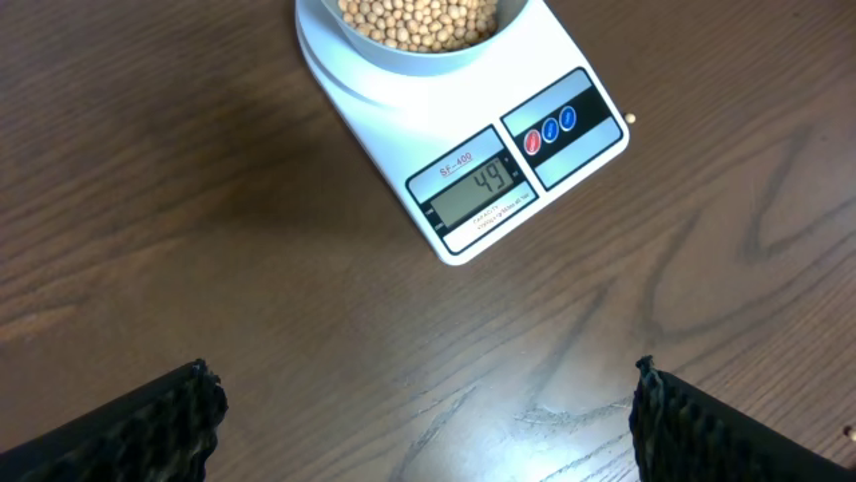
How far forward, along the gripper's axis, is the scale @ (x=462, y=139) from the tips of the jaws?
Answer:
Roughly 19.7cm ahead of the tips.
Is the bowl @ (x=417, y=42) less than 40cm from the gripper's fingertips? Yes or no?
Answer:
Yes
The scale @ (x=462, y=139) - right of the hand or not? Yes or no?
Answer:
Yes
